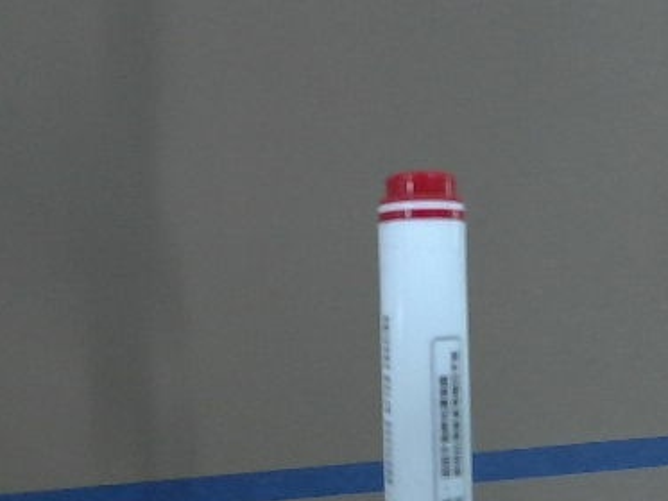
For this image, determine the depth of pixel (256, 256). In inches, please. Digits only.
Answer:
10.7
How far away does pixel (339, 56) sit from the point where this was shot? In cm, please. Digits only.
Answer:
27.3
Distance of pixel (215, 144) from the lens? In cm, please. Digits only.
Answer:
27.1
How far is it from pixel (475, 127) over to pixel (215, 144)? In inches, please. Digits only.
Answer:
3.4
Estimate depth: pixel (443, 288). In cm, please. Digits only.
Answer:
14.0
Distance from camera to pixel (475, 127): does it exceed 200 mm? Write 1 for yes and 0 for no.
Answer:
1
